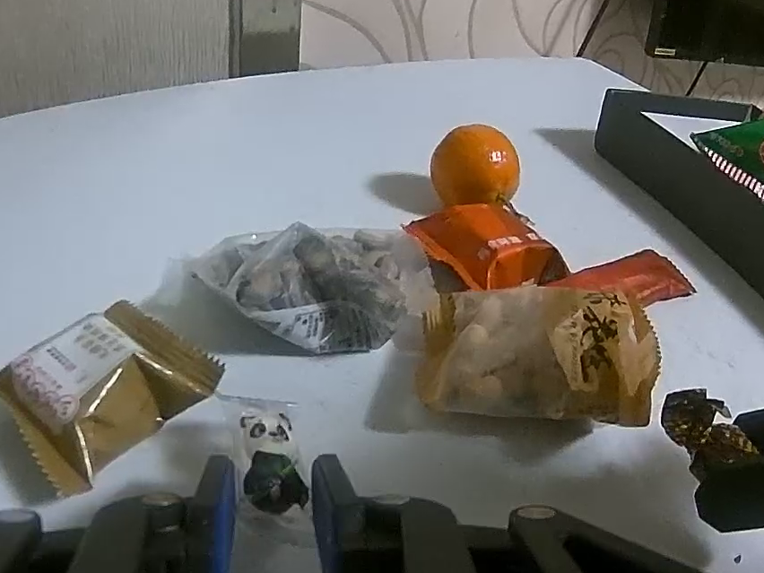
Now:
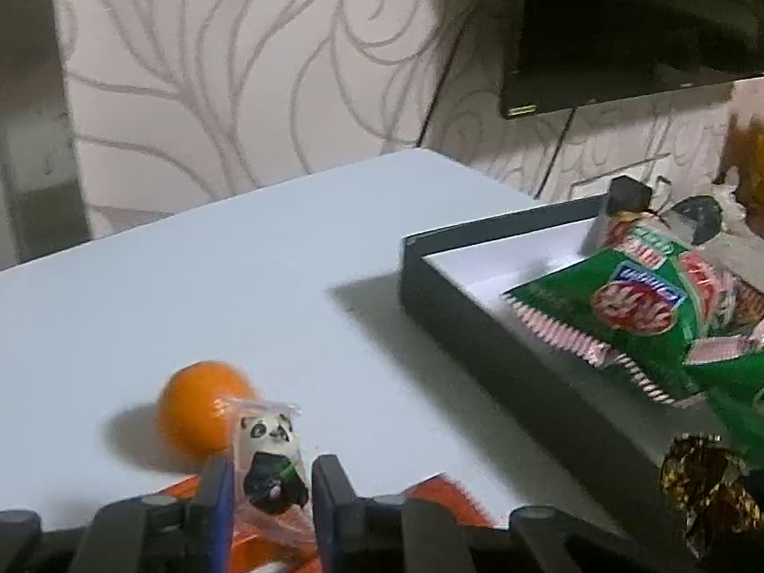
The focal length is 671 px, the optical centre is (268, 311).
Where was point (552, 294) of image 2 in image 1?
[728, 142]
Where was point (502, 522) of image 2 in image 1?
[701, 294]
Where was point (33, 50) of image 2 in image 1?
out of view
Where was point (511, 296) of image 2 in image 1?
[699, 140]
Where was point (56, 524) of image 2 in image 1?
[341, 241]
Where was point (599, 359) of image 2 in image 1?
out of view
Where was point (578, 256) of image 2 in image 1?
hidden
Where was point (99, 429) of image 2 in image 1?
[363, 186]
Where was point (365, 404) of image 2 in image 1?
[583, 204]
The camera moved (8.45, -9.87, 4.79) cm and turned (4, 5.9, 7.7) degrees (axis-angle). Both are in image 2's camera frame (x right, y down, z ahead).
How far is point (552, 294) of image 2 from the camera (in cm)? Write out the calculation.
In image 1: (728, 142)
Lens distortion: too large to triangulate
Estimated depth ≈ 29.5 cm
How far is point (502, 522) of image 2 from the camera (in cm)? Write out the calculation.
In image 1: (701, 294)
Lens distortion: too large to triangulate
Estimated depth ≈ 24.7 cm
